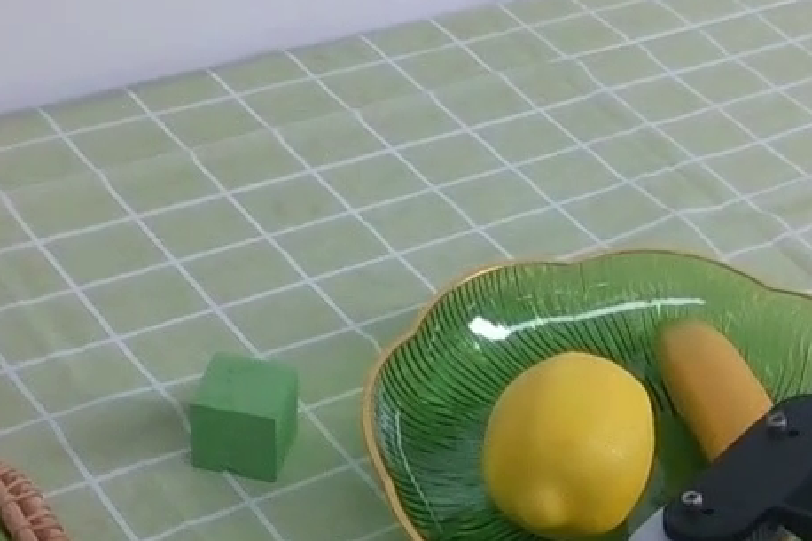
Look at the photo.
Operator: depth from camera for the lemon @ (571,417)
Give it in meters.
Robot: Roughly 0.593 m.
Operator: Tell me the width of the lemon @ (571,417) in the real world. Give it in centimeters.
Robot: About 6.5 cm across.
